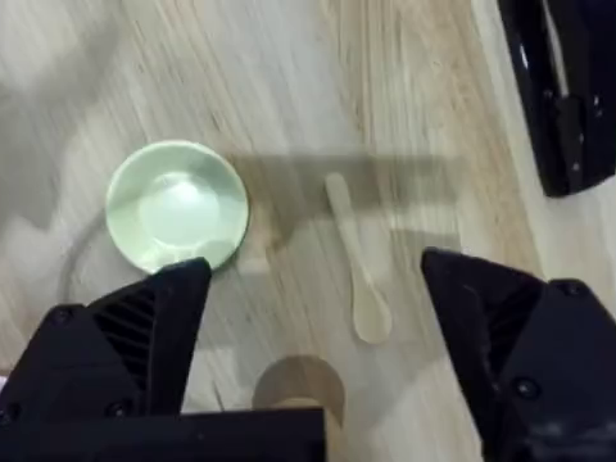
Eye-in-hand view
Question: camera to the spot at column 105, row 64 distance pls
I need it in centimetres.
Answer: Roughly 26.8 centimetres.

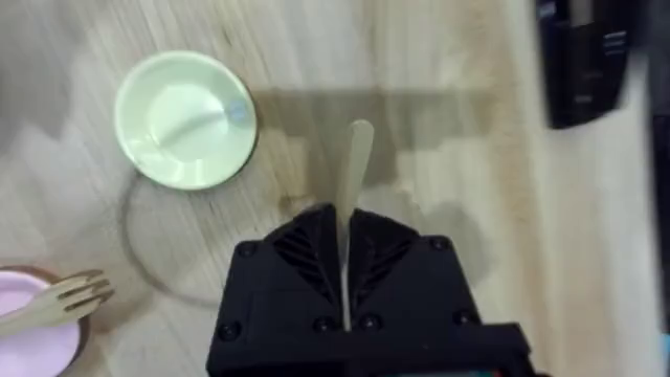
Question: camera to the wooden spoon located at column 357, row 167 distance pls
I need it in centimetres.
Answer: Roughly 17.4 centimetres.

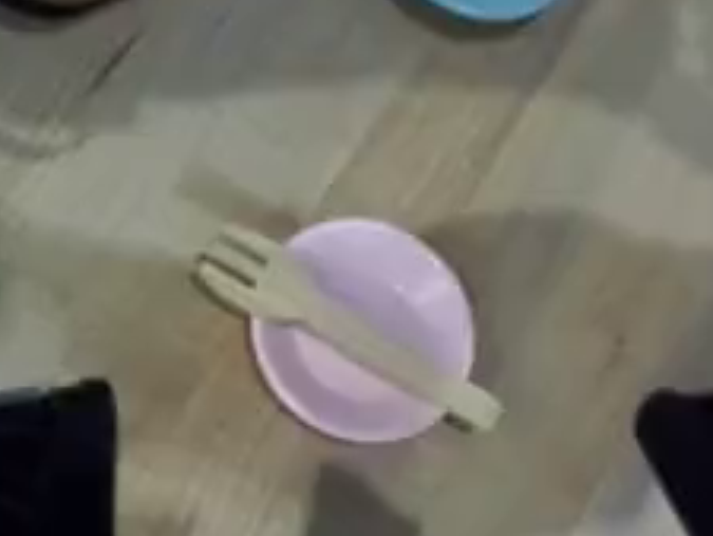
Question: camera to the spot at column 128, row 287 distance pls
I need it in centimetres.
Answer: Roughly 39.2 centimetres.

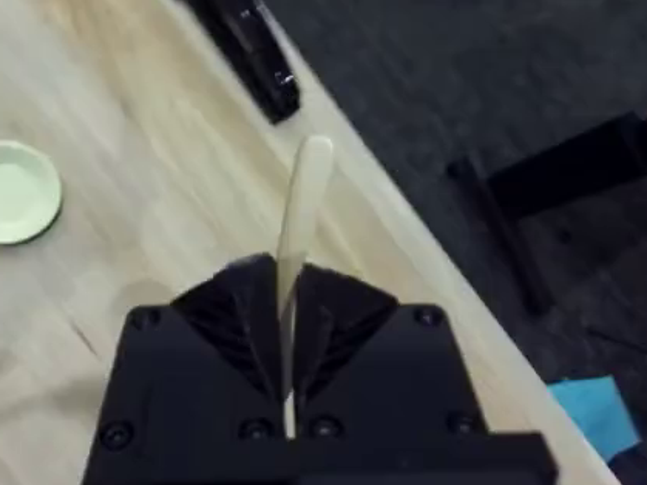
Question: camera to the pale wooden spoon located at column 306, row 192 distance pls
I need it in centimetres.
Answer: Roughly 17.4 centimetres.

